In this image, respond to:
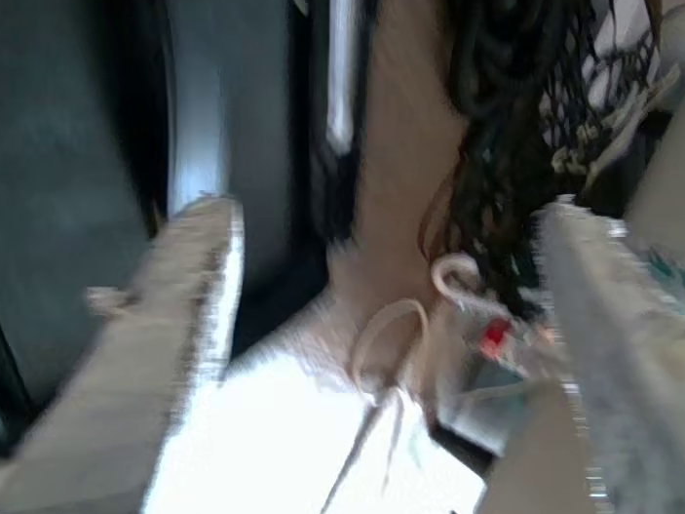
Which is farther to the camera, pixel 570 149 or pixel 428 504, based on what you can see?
pixel 428 504

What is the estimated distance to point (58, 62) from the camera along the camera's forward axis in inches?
7.70

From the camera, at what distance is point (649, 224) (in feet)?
3.250

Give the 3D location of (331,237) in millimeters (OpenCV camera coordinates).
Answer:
(-5, -11, 346)

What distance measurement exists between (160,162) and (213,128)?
2.4 centimetres

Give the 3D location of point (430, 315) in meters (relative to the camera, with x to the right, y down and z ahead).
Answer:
(0.128, 0.083, 0.911)

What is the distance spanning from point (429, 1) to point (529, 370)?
20.53 inches

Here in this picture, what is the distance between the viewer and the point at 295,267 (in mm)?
338

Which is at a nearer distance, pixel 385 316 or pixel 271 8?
pixel 271 8

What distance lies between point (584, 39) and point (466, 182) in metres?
0.235

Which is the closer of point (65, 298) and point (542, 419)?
point (65, 298)

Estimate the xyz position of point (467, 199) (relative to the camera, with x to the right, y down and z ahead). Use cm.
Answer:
(16.7, -7.7, 83.7)

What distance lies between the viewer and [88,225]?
229mm

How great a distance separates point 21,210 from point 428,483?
970 millimetres

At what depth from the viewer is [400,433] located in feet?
3.117

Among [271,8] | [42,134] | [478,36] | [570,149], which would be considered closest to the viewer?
[42,134]

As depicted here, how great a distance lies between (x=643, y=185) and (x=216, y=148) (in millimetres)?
949

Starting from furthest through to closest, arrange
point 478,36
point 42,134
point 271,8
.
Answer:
point 478,36 > point 271,8 > point 42,134

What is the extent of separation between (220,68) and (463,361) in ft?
2.667

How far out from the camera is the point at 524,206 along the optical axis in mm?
973

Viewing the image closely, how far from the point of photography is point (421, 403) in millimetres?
965

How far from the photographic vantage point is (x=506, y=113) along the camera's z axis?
79.1cm

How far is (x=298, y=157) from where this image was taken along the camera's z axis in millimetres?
315
